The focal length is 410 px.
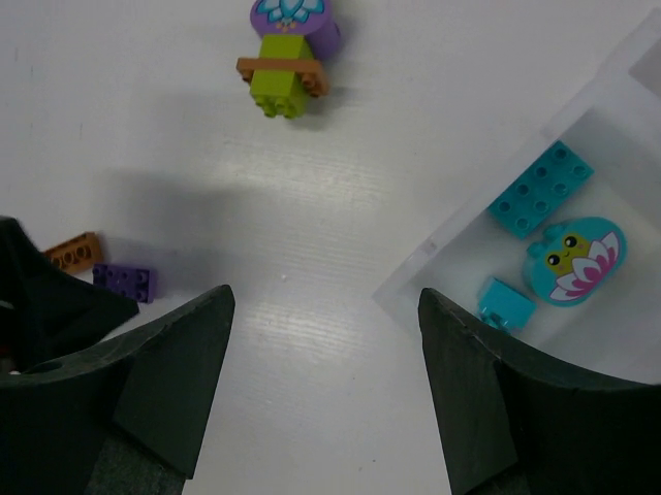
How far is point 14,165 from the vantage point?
414 mm

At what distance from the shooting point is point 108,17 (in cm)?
37.8

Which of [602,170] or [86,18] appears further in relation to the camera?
[86,18]

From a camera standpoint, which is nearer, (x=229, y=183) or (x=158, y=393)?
(x=158, y=393)

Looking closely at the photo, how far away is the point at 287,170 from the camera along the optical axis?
0.334 metres

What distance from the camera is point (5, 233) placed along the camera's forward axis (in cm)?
21.3

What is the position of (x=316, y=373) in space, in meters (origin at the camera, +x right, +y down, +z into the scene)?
(-0.018, 0.105, 0.333)

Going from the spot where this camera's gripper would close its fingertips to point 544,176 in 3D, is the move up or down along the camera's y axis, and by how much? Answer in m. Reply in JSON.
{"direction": "up", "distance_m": 0.063}

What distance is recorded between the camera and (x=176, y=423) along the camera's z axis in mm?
100

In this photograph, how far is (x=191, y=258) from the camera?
0.361m

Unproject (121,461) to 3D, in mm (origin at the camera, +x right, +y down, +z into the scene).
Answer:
(-41, 41, 76)

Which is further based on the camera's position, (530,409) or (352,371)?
(352,371)

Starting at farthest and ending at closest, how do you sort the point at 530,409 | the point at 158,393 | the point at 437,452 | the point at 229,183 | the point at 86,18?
the point at 86,18
the point at 229,183
the point at 437,452
the point at 158,393
the point at 530,409

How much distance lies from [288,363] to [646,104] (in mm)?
293

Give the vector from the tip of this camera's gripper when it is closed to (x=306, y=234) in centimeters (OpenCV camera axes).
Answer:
(-2.1, -2.7, 18.2)

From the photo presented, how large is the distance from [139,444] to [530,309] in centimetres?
24.0

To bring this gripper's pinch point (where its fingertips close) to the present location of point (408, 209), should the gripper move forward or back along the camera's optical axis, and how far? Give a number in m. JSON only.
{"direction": "forward", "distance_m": 0.160}

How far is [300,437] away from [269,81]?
0.282 metres

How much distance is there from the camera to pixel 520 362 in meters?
0.080

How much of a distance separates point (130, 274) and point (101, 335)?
9.1 centimetres

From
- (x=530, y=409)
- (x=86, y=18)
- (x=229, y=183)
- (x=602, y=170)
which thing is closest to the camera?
(x=530, y=409)

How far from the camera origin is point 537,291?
0.843 feet

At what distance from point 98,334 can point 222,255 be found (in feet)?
0.371

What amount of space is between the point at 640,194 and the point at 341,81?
0.221 m

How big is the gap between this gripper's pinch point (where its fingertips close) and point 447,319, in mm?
53

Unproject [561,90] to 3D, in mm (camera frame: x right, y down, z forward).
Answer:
(154, -108, 279)

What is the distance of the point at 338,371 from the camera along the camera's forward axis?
32.7cm
